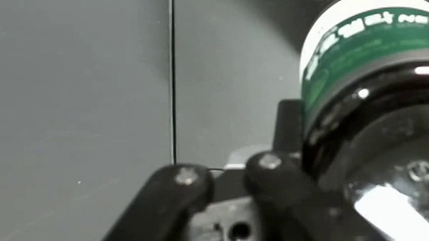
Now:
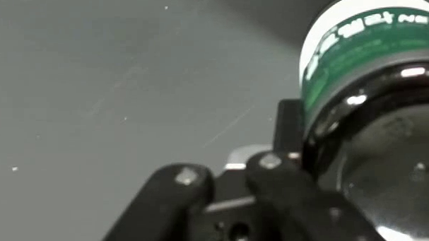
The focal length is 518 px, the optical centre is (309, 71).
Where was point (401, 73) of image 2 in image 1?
moved
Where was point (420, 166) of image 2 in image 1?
moved
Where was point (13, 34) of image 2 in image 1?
out of view
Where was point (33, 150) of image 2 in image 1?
out of view
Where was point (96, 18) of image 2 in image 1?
[23, 179]
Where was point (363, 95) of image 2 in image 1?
moved
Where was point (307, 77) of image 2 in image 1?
moved
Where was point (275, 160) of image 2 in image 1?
on the gripper
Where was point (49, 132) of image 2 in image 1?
out of view
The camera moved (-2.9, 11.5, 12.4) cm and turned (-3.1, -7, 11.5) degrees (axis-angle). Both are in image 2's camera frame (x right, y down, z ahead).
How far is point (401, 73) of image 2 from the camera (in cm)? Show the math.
Same point in image 1: it moved, so can't triangulate
Depth by eye ≈ 12.7 cm
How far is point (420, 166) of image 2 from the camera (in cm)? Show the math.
Same point in image 1: it moved, so can't triangulate
Depth by eye ≈ 13.3 cm
